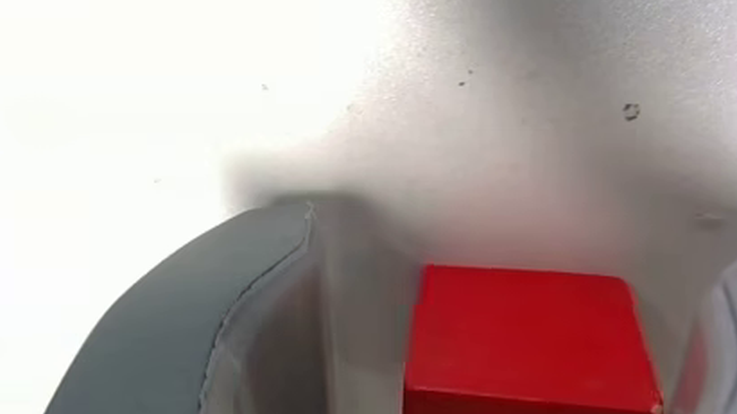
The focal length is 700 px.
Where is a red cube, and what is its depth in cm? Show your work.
Position in the image: (520, 380)
Edges: (403, 375), (661, 390)
Size in pixels = sqrt((661 - 403)^2 + (390 - 375)^2) = 258 px
True size: about 3.9 cm
Distance from the camera = focal length * true size / size in pixels = 700 * 3.9 / 258 = 10.6 cm
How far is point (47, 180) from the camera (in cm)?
15.2
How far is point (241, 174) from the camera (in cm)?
14.1
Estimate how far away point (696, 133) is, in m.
0.12
